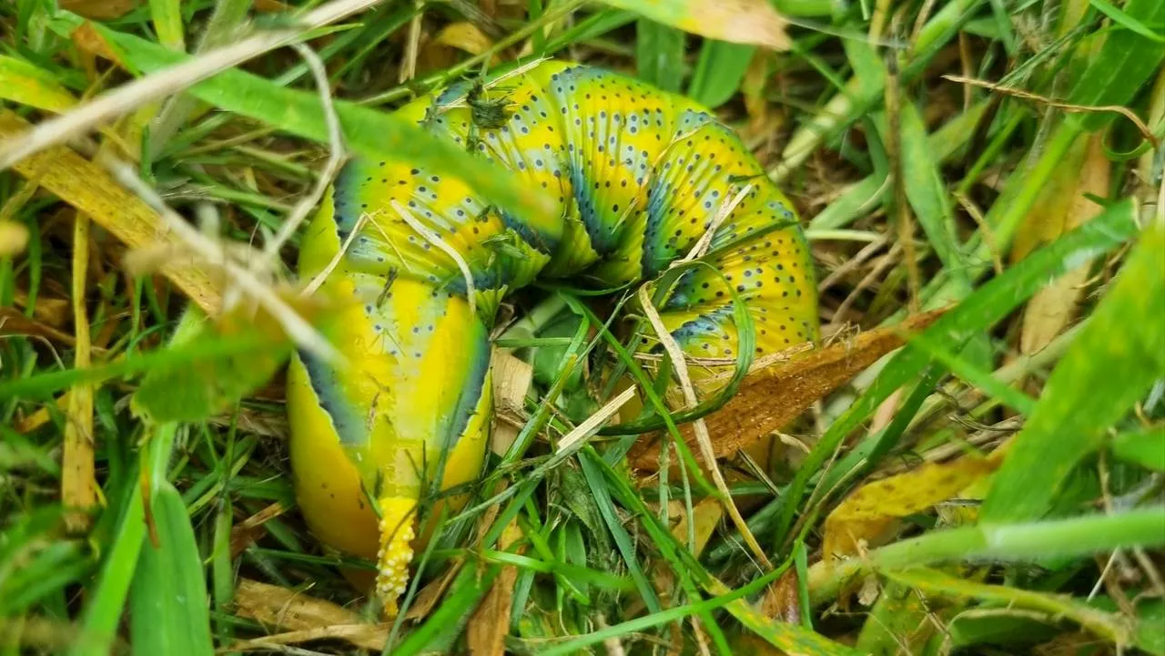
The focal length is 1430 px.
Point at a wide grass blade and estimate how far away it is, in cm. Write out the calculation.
Location: (350, 117)
Edge pixels: (96, 25), (546, 200)
Size in the image = √((546 − 96)² + (200 − 25)²) = 483 px
Physical size ≈ 4.6 cm
Depth = focal length × physical size ÷ size in the image = 1430 × 4.6 ÷ 483 = 13.6 cm
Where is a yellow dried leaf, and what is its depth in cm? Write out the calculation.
Location: (79, 398)
Edge pixels: (77, 531), (79, 214)
Size in the image = √((79 − 77)² + (531 − 214)²) = 317 px
Physical size ≈ 3.5 cm
Depth = focal length × physical size ÷ size in the image = 1430 × 3.5 ÷ 317 = 15.8 cm
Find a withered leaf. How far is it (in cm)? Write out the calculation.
Location: (785, 393)
Edge pixels: (636, 467), (944, 311)
Size in the image = √((944 − 636)² + (467 − 311)²) = 345 px
Physical size ≈ 4.0 cm
Depth = focal length × physical size ÷ size in the image = 1430 × 4.0 ÷ 345 = 16.6 cm
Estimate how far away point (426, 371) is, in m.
0.158
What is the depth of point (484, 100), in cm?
17.8
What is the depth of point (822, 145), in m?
0.208
